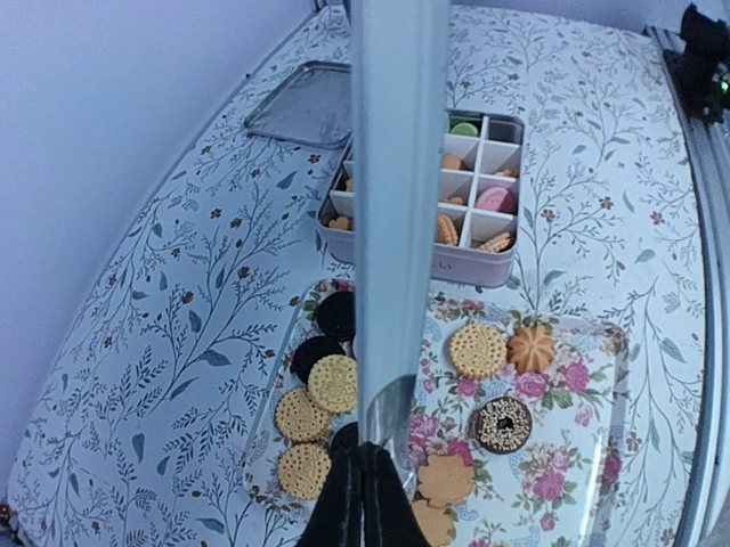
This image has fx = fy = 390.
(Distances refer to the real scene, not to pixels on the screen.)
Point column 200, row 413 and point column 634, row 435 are 39.1 centimeters apart.
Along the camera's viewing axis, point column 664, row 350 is 27.1 centimeters out.
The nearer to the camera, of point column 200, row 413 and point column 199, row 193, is point column 200, row 413.
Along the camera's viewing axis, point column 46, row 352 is 40.6 centimeters out.
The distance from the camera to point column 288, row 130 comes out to 51.5 centimeters.
